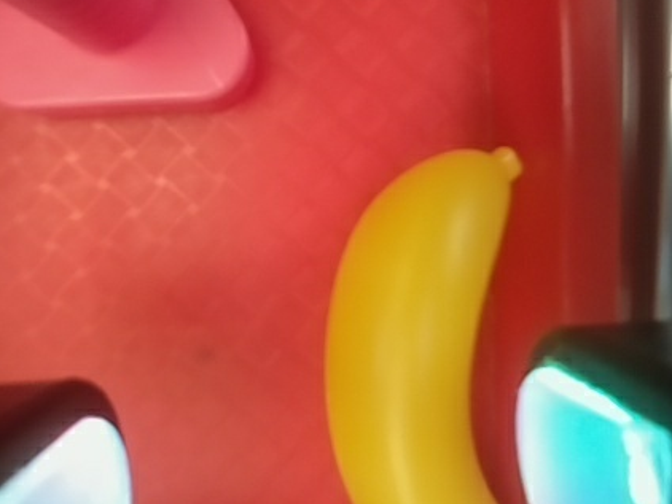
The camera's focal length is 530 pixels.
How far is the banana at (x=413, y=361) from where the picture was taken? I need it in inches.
3.4
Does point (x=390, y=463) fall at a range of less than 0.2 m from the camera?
yes
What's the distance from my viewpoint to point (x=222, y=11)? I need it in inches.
3.4
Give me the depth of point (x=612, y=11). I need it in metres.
0.084
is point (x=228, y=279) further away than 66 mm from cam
yes
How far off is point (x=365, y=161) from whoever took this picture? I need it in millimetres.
102
